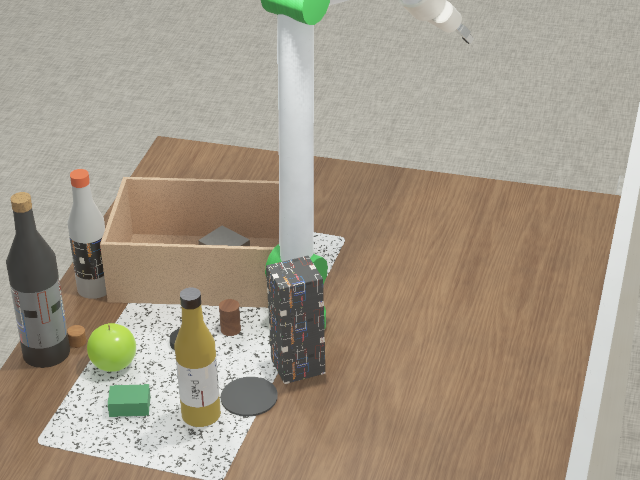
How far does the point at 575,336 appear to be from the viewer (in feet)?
7.966

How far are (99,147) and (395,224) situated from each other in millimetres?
1795

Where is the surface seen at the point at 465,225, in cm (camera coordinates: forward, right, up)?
(268.5, 25.9, 2.6)

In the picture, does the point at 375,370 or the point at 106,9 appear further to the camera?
the point at 106,9

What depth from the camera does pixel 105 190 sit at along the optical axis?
4.120m

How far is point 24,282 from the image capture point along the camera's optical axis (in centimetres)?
229.5

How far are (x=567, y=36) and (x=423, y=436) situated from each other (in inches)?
108.99

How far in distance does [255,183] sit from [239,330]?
0.284m

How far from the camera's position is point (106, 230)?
8.160 feet

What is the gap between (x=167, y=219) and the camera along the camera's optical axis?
104.50 inches

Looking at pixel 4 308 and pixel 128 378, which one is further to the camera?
pixel 4 308

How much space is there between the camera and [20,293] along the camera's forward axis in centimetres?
231.1

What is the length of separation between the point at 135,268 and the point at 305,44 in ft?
1.777

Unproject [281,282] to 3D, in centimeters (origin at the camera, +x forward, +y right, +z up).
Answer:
(225.0, -5.7, -6.3)

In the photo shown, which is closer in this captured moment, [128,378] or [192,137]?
[128,378]

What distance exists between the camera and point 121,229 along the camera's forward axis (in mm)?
2583

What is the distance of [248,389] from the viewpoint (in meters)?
2.333
